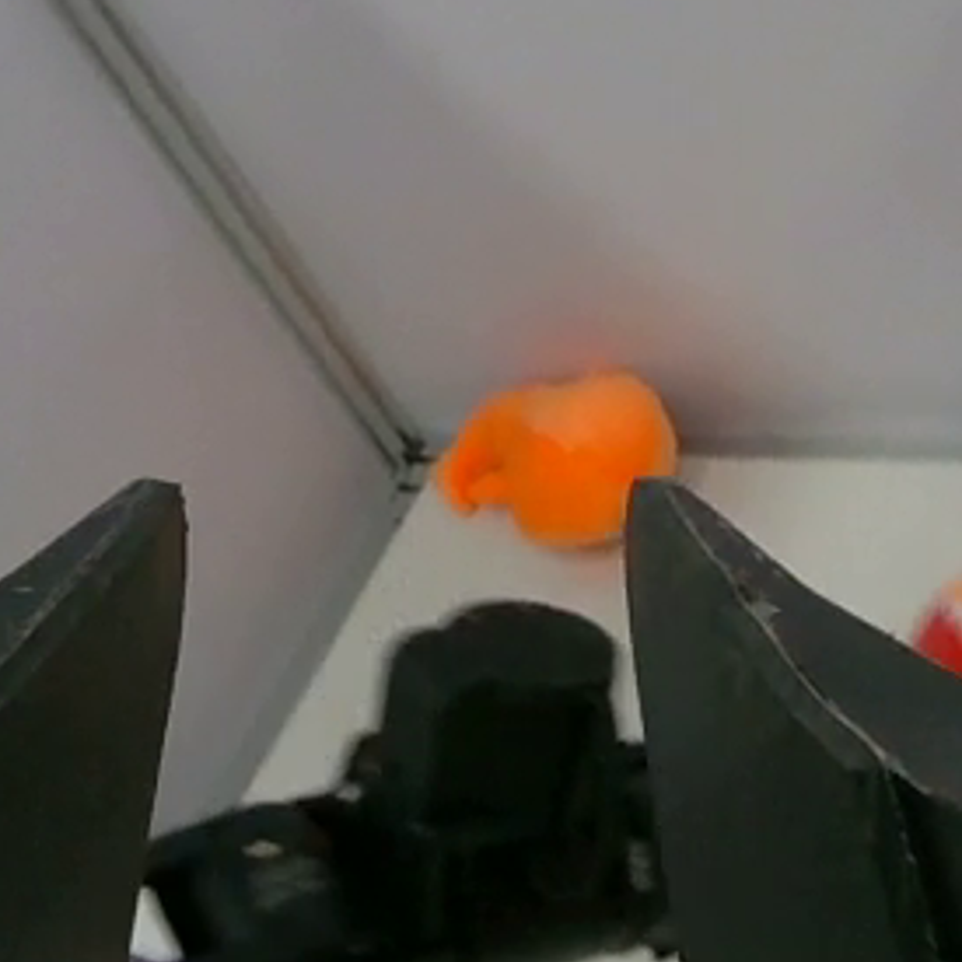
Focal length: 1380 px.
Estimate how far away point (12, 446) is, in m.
0.860
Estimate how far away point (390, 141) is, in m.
0.888
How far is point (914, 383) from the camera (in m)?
0.832
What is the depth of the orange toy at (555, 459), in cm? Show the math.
Actual size ≈ 11.1 cm
Edges: (542, 384), (571, 546)
Size in pixels = √((571 − 542)² + (546 − 384)²) = 165 px
Depth = focal length × actual size / size in pixels = 1380 × 11.1 / 165 = 92.8 cm
